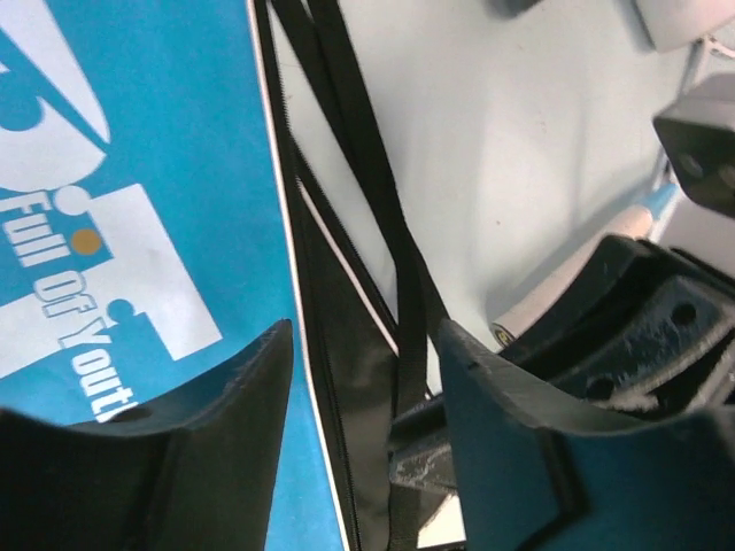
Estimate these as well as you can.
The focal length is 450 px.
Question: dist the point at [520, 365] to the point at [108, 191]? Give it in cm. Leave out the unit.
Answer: 19.4

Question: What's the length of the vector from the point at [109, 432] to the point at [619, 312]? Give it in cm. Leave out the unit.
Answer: 16.2

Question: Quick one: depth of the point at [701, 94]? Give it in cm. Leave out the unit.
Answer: 14.8

